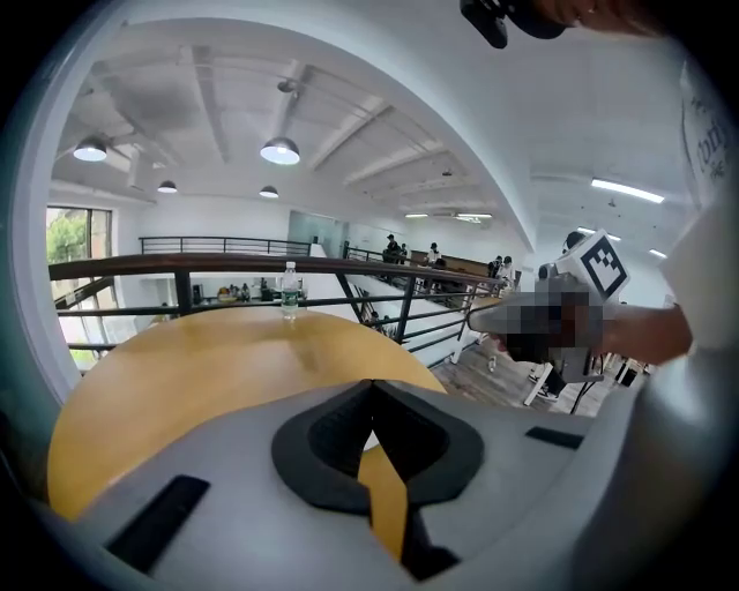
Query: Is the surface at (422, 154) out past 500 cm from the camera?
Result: No.
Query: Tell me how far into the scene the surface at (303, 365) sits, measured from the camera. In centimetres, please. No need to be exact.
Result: 43 cm.
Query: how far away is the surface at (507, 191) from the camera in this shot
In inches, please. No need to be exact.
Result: 73 in.
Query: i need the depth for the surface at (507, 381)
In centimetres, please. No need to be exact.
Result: 152 cm.
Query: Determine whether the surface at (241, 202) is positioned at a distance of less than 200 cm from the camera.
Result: No.
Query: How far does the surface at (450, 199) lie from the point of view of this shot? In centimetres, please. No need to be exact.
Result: 500 cm.
